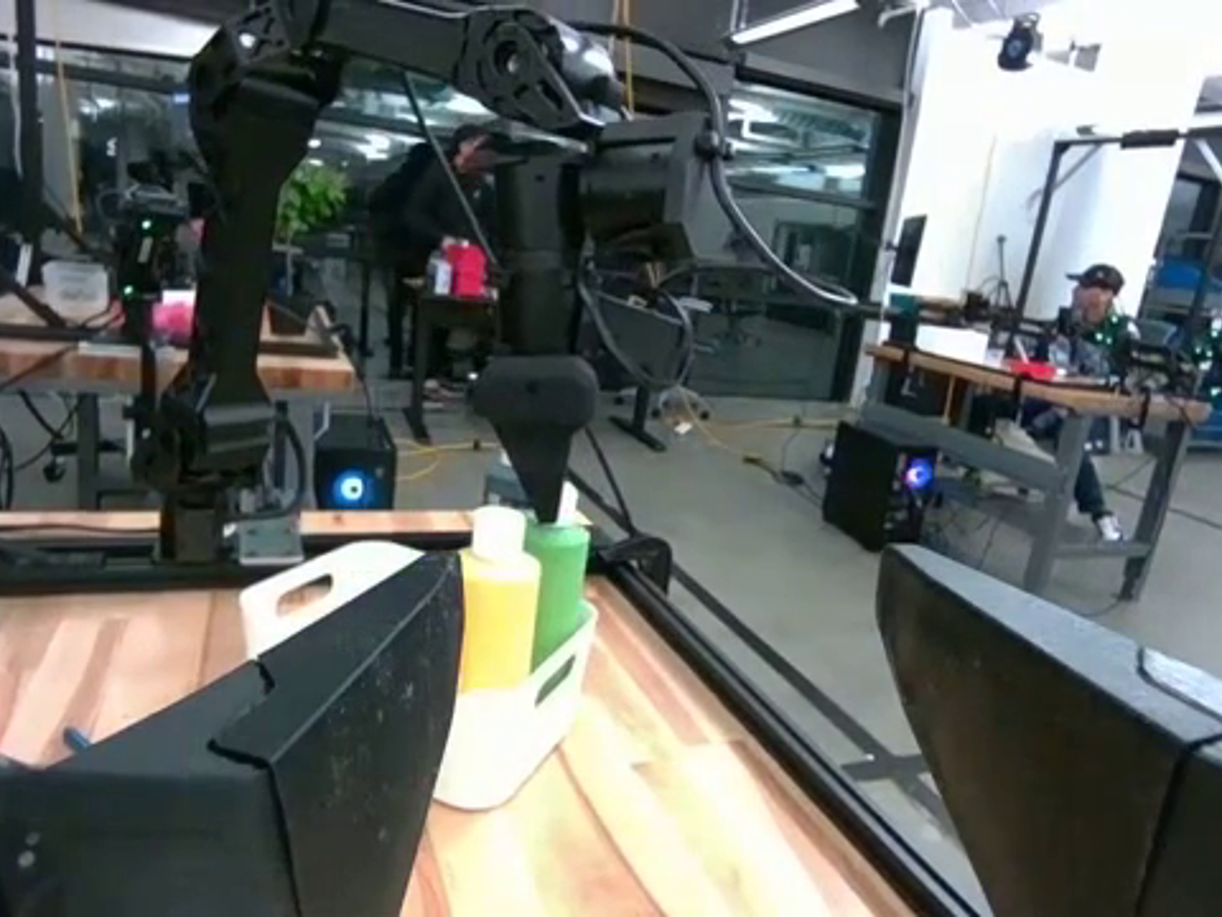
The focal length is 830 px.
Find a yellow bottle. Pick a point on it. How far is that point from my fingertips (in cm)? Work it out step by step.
Where the fingertips would meet: at (694, 600), depth ≈ 10.9 cm
Yellow bottle: at (500, 569), depth ≈ 43.6 cm
Ahead = object depth − fingertip depth = 43.6 − 10.9 = 32.7 cm
Right of the fingertips ≈ -7.0 cm
Down from the fingertips ≈ 3.9 cm
Straight-line distance = √(ahead² + right² + down²) = √(32.7² + (-7.0)² + 3.9²) = 33.7 cm
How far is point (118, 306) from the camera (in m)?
1.853
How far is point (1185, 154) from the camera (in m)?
4.846
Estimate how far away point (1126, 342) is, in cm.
323.1
